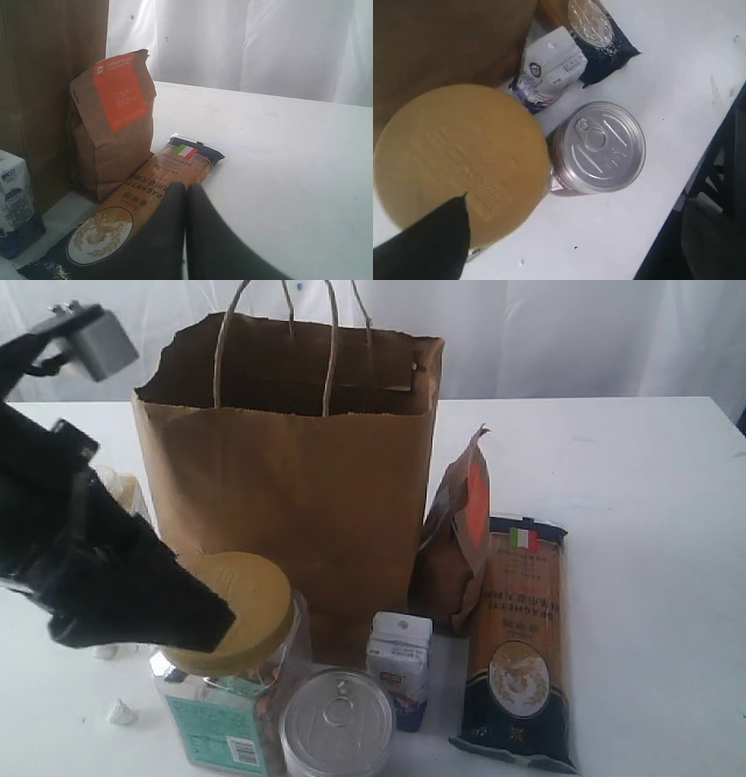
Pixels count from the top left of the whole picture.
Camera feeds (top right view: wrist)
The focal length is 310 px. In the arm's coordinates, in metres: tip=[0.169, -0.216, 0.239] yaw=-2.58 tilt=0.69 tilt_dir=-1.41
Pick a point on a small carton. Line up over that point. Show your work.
Small carton: at (549, 63)
Where the gripper would land: (510, 221)
Gap right in the picture ≈ 0.014 m
Gap up in the picture ≈ 0.131 m
Picture right, in the arm's axes = (cos(yaw), sin(yaw)) = (cos(-2.58), sin(-2.58)) = (-0.846, -0.533)
Picture up, in the arm's axes = (-sin(yaw), cos(yaw)) = (0.533, -0.846)
Move = gap right * picture right + gap up * picture up = 0.014 * (-0.846, -0.533) + 0.131 * (0.533, -0.846) = (0.058, -0.118) m
Target = tip + move = (0.169, -0.216) + (0.058, -0.118) = (0.227, -0.334) m
Length of the move = sqrt(0.058^2 + (-0.118)^2) = 0.131 m
Lined up already (within 0.02 m)? 0.131 >= 0.02, so no
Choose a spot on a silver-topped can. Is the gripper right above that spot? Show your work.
Silver-topped can: at (603, 148)
Where the gripper would land: (510, 221)
Gap right in the picture ≈ 0.058 m
Gap up in the picture ≈ 0.057 m
Picture right, in the arm's axes = (cos(yaw), sin(yaw)) = (cos(-2.58), sin(-2.58)) = (-0.846, -0.533)
Picture up, in the arm's axes = (-sin(yaw), cos(yaw)) = (0.533, -0.846)
Move = gap right * picture right + gap up * picture up = 0.058 * (-0.846, -0.533) + 0.057 * (0.533, -0.846) = (-0.019, -0.079) m
Target = tip + move = (0.169, -0.216) + (-0.019, -0.079) = (0.150, -0.295) m
Length of the move = sqrt((-0.019)^2 + (-0.079)^2) = 0.081 m
Lined up (within 0.02 m)? 0.081 >= 0.02, so no
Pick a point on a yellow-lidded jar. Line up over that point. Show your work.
Yellow-lidded jar: at (461, 158)
Where the gripper would land: (510, 221)
Gap right in the picture ≈ -0.047 m
Gap up in the picture ≈ 0.034 m
Picture right, in the arm's axes = (cos(yaw), sin(yaw)) = (cos(-2.58), sin(-2.58)) = (-0.846, -0.533)
Picture up, in the arm's axes = (-sin(yaw), cos(yaw)) = (0.533, -0.846)
Move = gap right * picture right + gap up * picture up = -0.047 * (-0.846, -0.533) + 0.034 * (0.533, -0.846) = (0.058, -0.004) m
Target = tip + move = (0.169, -0.216) + (0.058, -0.004) = (0.227, -0.220) m
Length of the move = sqrt(0.058^2 + (-0.004)^2) = 0.058 m
Lined up already (within 0.02 m)? 0.058 >= 0.02, so no
